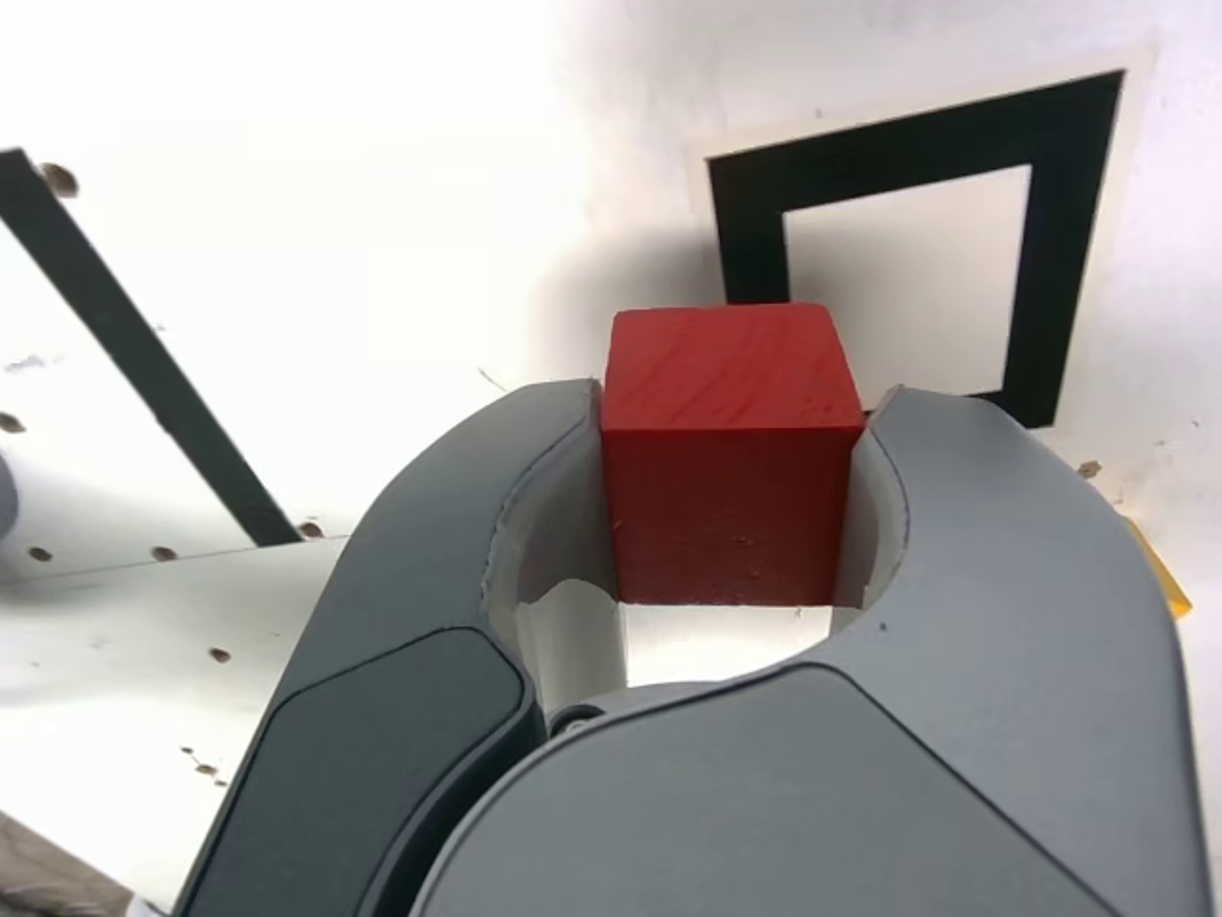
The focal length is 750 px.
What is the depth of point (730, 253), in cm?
20.4
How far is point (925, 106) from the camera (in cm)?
17.8
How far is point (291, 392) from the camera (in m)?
0.239
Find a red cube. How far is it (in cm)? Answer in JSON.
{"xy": [728, 478], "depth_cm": 10.9}
